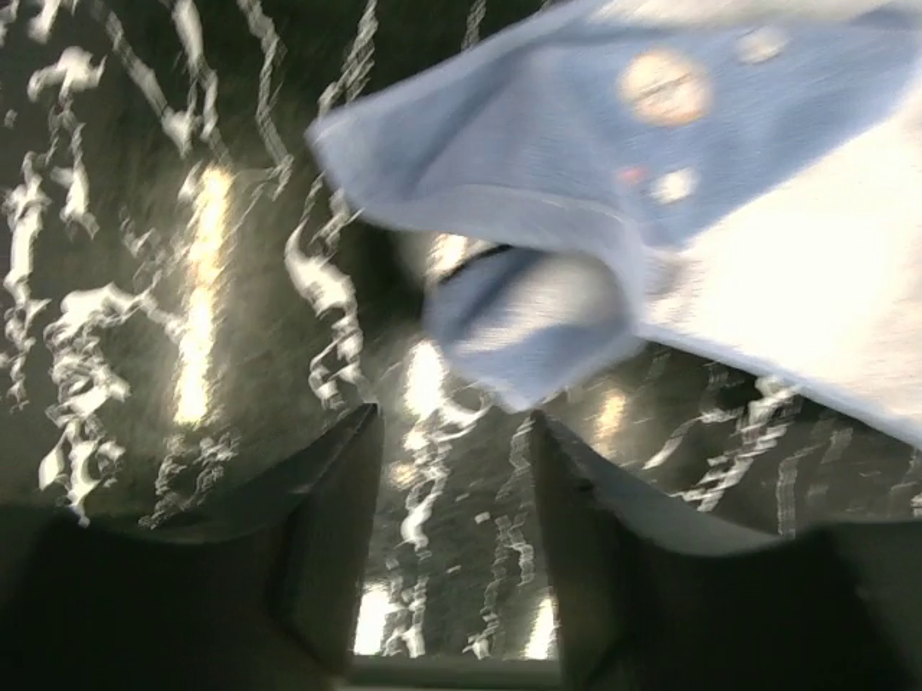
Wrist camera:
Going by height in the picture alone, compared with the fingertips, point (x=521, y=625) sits lower.
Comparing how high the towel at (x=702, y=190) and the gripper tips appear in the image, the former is higher.
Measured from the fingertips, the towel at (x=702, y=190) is 15 cm away.
